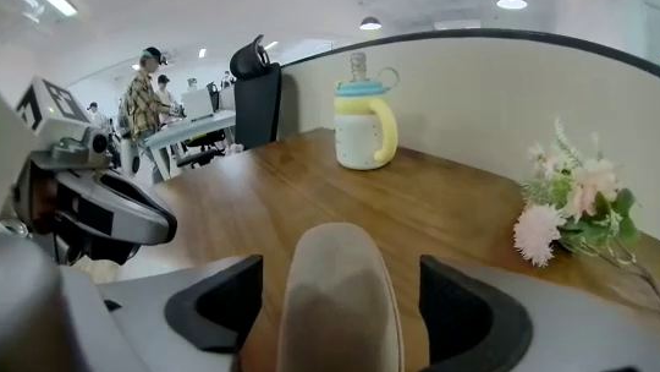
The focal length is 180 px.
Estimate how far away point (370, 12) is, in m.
4.355
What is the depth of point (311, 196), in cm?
29.6
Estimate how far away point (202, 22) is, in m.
2.830
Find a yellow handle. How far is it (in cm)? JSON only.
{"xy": [377, 104], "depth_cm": 29.0}
